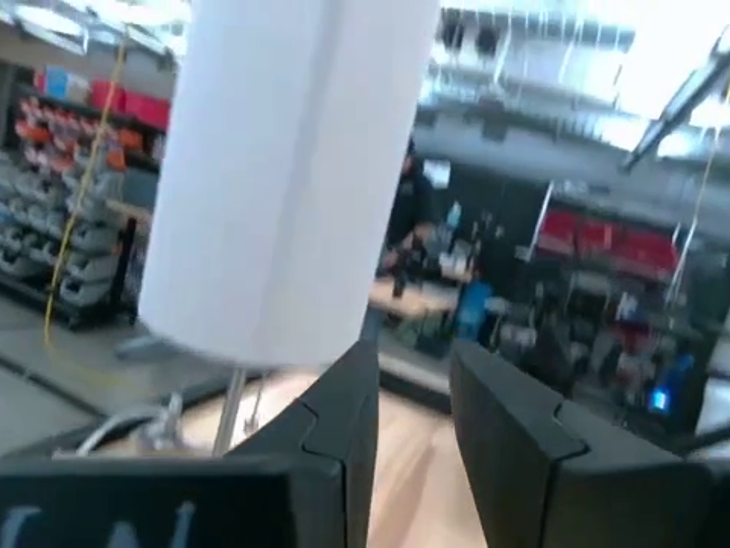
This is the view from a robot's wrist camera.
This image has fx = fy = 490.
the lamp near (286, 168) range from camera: 278 millimetres
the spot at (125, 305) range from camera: 3182 millimetres
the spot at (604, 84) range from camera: 4114 millimetres
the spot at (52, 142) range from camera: 2863 millimetres
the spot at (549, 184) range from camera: 4282 millimetres
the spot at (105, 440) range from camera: 432 millimetres
